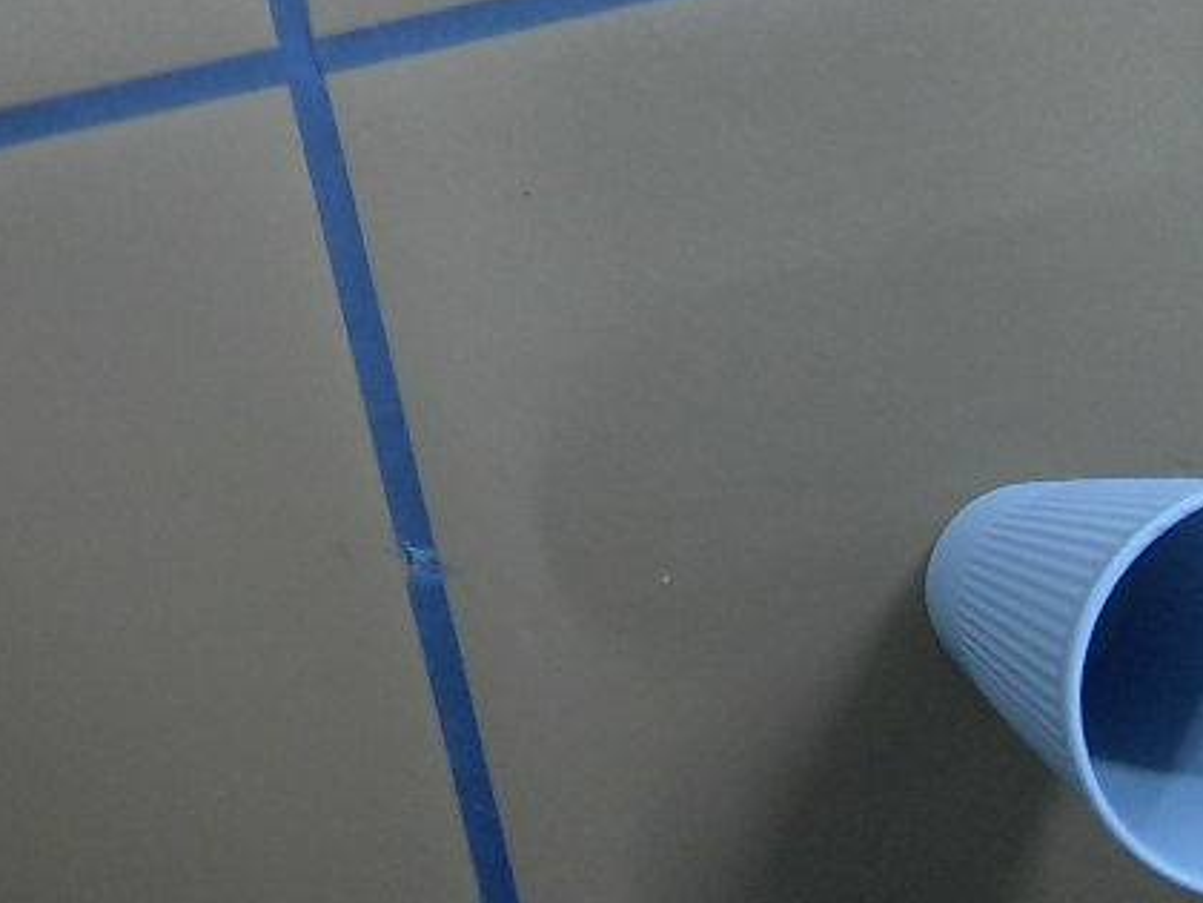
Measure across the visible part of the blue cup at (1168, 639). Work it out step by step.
Physical span ≈ 7.8 cm
Edges: (1168, 480), (1168, 878)
Span in the image = 878 − 480 = 398 px
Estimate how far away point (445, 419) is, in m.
0.349
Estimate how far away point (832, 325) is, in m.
0.353
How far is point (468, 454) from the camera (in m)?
0.350
